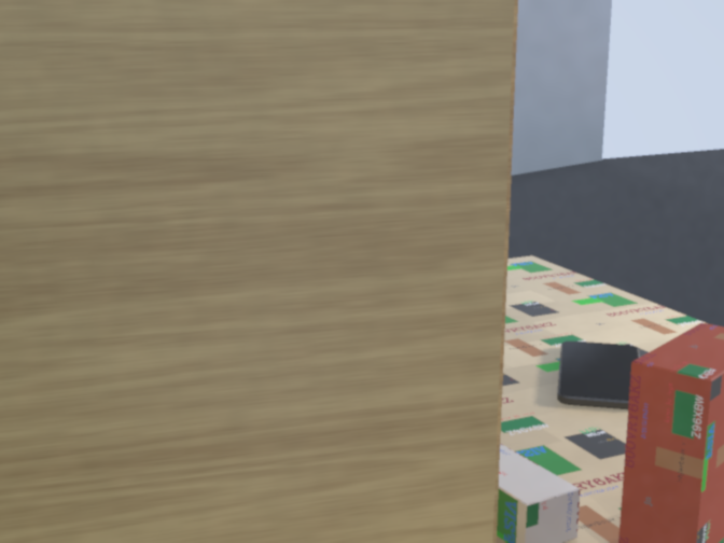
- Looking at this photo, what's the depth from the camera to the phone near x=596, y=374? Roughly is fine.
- 97 centimetres.
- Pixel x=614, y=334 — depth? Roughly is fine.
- 110 centimetres.
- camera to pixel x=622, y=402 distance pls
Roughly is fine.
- 91 centimetres.
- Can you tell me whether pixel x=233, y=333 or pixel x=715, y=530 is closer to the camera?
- Pixel x=233, y=333.
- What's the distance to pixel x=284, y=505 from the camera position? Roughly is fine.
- 45 centimetres.
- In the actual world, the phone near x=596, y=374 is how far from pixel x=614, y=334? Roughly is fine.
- 15 centimetres.
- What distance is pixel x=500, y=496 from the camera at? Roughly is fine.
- 69 centimetres.
